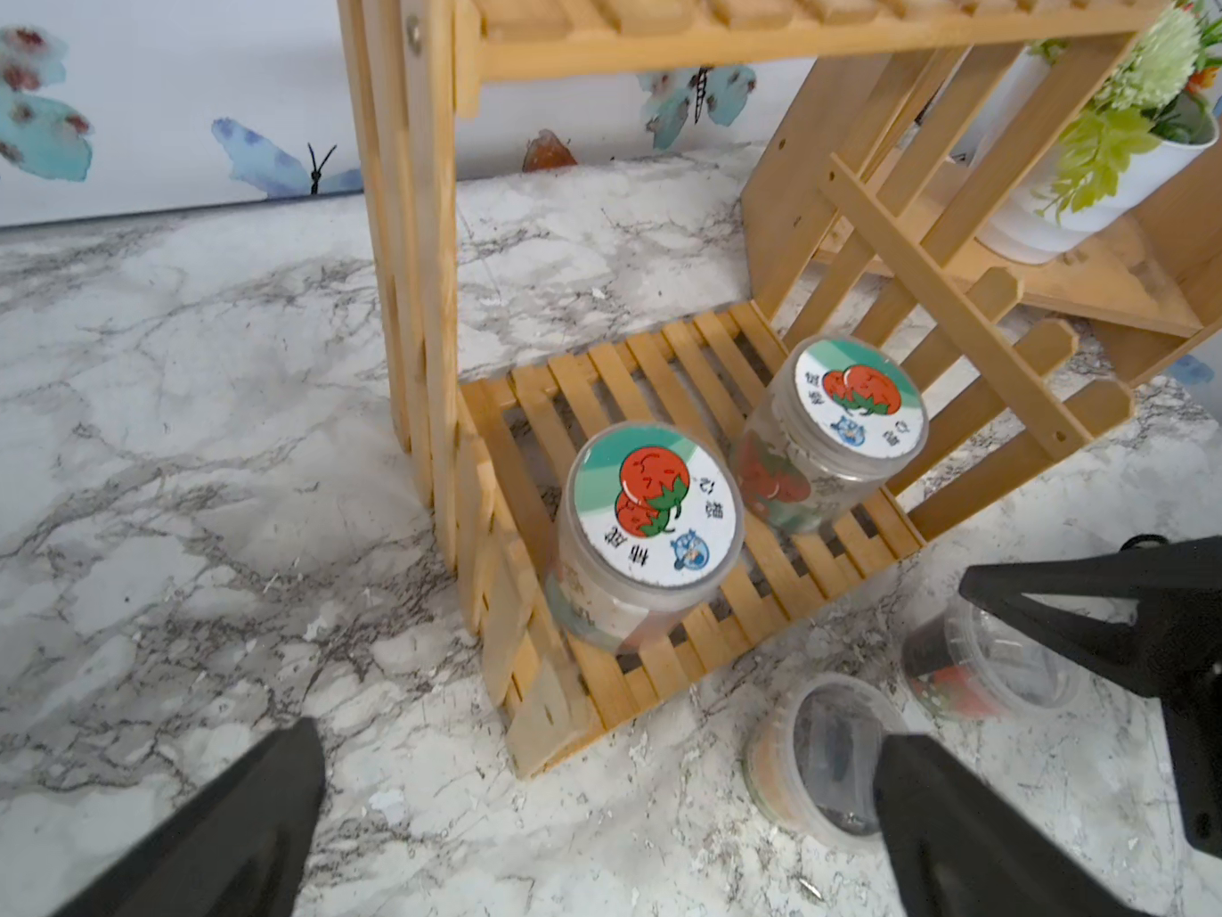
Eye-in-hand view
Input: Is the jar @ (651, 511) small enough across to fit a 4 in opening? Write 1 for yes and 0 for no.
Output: 1
